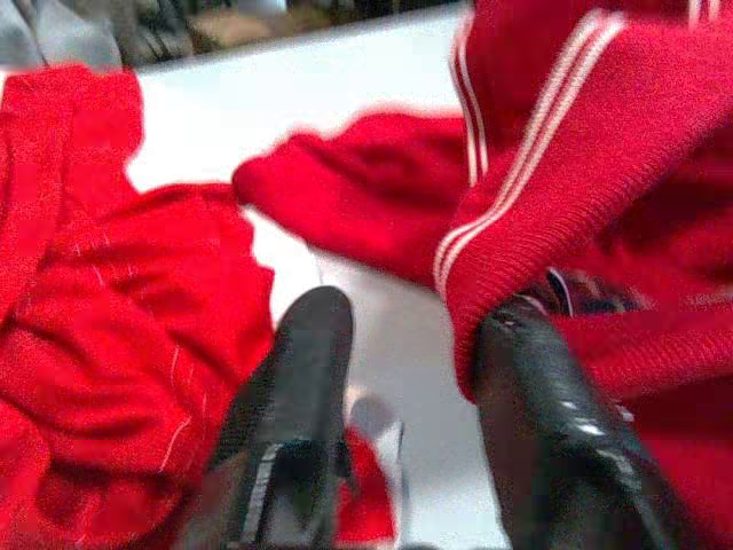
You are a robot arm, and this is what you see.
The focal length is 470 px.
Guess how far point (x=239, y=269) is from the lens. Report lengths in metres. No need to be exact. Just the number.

0.23

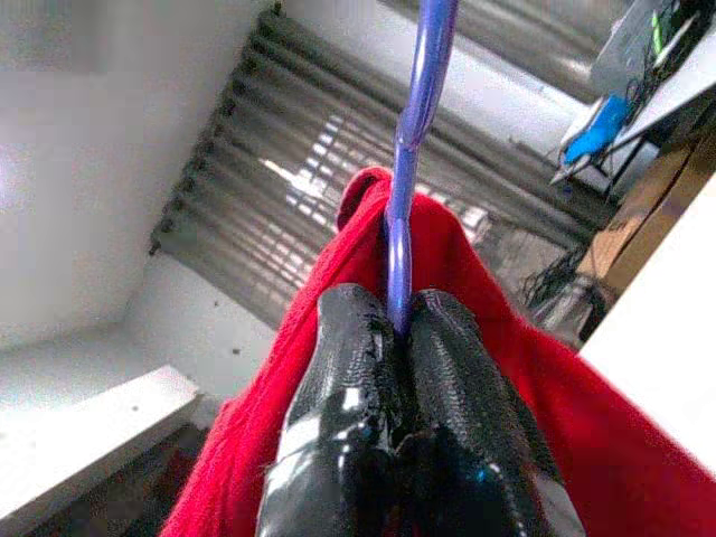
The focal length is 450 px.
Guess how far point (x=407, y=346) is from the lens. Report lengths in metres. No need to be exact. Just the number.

0.08

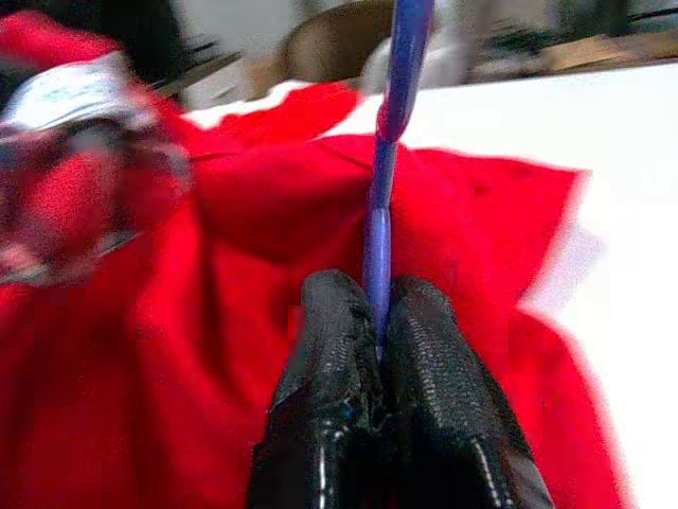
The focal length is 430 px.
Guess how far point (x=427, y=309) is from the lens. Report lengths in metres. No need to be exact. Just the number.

0.08

